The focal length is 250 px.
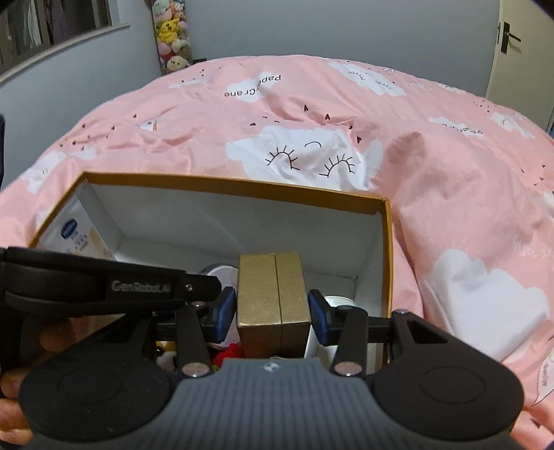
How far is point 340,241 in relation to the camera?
0.704ft

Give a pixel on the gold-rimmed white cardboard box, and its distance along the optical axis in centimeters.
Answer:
(221, 221), 23.3 centimeters

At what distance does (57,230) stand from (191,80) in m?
0.849

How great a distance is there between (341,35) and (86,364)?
6.773ft

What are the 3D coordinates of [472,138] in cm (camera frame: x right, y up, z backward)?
(48.0, 22.6, -45.5)

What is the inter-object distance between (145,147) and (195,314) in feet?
1.379

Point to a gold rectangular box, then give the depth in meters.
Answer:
[274,294], 0.131 meters

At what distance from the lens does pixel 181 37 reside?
1.529m

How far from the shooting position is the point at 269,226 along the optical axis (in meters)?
0.223

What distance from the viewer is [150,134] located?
0.447m

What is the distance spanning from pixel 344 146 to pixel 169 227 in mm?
259

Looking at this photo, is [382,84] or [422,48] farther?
[422,48]

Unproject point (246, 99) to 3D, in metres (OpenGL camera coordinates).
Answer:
(-0.068, 0.345, -0.606)

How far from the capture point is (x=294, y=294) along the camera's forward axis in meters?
0.131

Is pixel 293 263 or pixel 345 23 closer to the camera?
pixel 293 263

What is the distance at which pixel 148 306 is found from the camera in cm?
8.5

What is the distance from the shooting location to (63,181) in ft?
1.029

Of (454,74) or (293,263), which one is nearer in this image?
(293,263)

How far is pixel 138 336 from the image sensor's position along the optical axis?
68mm
